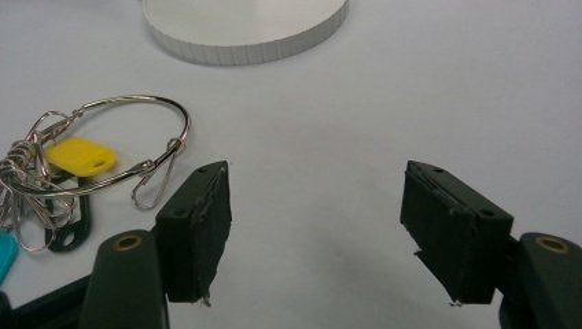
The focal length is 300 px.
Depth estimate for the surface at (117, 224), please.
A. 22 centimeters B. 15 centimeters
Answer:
B
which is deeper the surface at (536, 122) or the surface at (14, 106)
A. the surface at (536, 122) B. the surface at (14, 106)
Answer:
B
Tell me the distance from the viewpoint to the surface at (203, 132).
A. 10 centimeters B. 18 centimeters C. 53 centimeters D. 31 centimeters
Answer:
B
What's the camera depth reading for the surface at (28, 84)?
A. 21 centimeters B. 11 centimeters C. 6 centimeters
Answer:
A
